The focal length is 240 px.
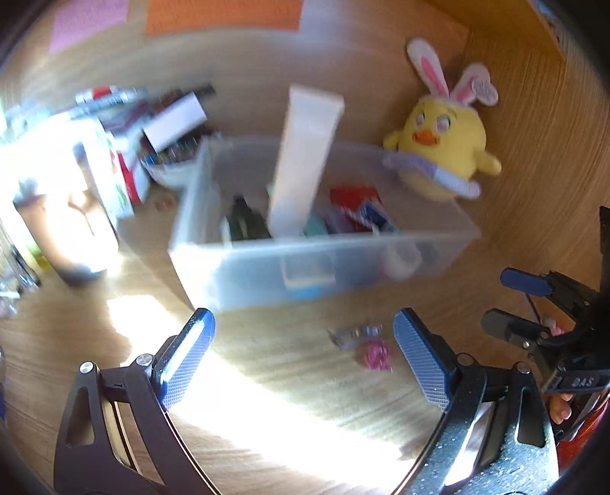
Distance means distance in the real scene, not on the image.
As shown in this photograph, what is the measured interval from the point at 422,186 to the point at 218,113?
0.300m

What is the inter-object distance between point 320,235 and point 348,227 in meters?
0.028

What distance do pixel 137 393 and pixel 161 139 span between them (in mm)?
260

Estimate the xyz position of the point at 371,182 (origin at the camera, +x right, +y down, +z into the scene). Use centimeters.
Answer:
(9.2, -8.9, 30.6)

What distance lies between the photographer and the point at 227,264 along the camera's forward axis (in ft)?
0.428

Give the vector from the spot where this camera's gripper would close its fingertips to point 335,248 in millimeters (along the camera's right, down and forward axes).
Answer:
(19, -34, 12)

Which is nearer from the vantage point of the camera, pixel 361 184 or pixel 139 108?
pixel 139 108

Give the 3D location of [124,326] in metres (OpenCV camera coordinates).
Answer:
(-0.151, 0.067, 0.144)

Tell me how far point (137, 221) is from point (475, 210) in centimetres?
52.5

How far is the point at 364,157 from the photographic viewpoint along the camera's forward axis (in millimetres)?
274

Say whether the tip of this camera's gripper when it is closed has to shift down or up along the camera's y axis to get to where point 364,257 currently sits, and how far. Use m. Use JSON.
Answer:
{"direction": "up", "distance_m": 0.027}

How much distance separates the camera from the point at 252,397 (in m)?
0.134

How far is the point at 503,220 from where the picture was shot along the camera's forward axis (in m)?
0.286

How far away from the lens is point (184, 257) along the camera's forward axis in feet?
0.375

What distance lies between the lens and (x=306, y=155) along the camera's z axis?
142 mm

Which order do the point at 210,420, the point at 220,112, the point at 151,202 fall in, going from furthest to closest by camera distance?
1. the point at 220,112
2. the point at 151,202
3. the point at 210,420

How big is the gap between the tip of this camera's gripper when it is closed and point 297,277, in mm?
34

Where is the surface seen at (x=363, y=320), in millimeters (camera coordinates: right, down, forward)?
(50, 63, 190)

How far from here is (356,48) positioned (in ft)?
0.824

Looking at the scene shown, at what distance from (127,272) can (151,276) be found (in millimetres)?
30

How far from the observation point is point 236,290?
0.156 m

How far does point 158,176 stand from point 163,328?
0.562 ft

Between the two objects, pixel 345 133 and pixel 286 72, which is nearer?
pixel 286 72

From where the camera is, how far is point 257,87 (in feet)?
0.880

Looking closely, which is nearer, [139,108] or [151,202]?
[139,108]

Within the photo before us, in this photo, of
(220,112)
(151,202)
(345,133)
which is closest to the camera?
(151,202)

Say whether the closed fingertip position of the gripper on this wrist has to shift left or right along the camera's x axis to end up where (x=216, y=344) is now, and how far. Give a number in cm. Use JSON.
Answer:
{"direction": "left", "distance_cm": 6.6}
